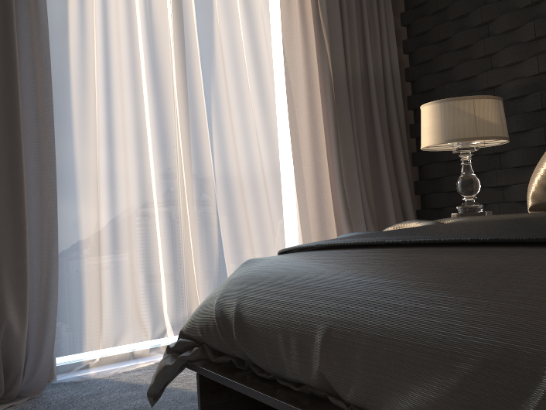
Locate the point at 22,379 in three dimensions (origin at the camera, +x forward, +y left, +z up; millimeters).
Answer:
(3194, 1105, -771)

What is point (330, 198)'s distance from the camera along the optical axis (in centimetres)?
428

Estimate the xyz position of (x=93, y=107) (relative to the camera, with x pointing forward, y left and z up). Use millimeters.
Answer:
(3503, 900, 492)

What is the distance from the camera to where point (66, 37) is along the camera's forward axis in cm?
349

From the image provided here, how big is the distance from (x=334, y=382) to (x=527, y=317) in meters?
0.54

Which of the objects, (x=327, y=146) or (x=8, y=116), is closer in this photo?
(x=8, y=116)

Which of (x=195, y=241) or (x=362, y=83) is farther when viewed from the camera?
(x=362, y=83)

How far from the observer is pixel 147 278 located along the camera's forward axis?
12.0 ft

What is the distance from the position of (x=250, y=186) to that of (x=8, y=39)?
153 centimetres

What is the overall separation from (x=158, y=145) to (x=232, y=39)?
2.67 ft

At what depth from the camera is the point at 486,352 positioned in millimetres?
1070

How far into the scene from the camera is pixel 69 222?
11.3ft

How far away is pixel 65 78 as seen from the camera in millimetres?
3478

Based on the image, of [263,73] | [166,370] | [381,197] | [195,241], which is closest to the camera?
[166,370]

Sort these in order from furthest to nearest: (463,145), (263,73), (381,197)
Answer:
(381,197)
(263,73)
(463,145)

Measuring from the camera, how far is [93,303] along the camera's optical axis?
11.4 ft

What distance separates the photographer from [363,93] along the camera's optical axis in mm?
4562

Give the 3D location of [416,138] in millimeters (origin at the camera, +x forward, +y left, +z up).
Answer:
(4672, -1003, 467)

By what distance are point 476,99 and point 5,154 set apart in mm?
2235

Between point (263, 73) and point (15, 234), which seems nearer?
point (15, 234)

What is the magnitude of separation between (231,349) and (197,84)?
2202 mm

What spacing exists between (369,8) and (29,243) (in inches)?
109

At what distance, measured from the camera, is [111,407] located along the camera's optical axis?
2.80 m
